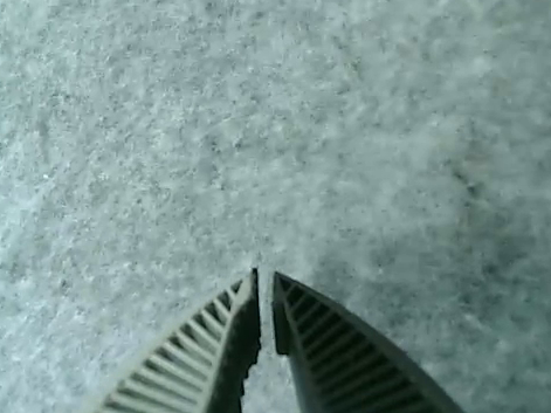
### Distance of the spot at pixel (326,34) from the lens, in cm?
about 15.4 cm

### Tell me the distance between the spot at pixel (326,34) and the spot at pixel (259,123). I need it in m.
about 0.033 m

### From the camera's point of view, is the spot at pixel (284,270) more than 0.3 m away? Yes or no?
no

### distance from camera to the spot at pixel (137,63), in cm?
about 17.2 cm

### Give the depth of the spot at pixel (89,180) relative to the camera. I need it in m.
about 0.170 m

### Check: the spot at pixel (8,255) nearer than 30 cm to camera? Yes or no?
yes

